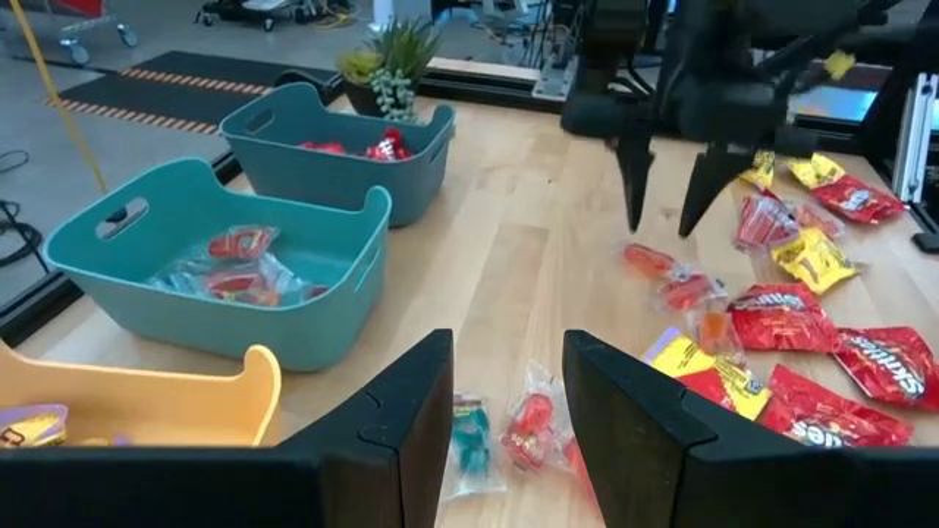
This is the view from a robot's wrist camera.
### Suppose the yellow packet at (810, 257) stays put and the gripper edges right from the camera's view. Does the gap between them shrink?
Yes.

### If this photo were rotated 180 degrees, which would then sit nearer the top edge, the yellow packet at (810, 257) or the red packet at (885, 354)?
The red packet.

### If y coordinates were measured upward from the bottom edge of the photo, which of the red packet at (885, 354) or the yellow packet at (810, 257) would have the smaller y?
The red packet.

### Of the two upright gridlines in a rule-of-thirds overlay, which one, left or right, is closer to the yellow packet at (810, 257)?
Right.

